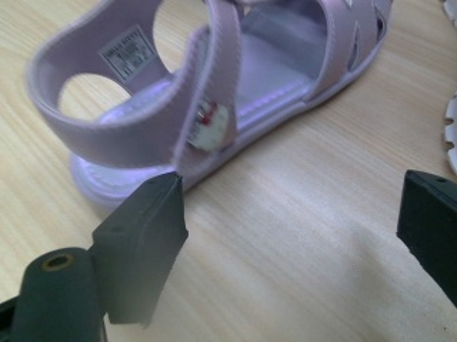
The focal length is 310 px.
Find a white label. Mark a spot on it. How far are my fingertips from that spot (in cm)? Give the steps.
Where the fingertips would meet: at (288, 188), depth ≈ 11.2 cm
White label: at (129, 53), depth ≈ 13.0 cm
Forward = object depth - fingertip depth = 13.0 - 11.2 = 1.8 cm
Right of the fingertips ≈ -6.5 cm
Down from the fingertips ≈ -5.6 cm
Total distance = sqrt(forward^2 + right^2 + down^2) = sqrt(1.8^2 + (-6.5)^2 + (-5.6)^2) = 8.8 cm
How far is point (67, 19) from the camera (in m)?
0.189
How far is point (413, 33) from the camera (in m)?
0.174
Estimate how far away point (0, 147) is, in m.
0.149
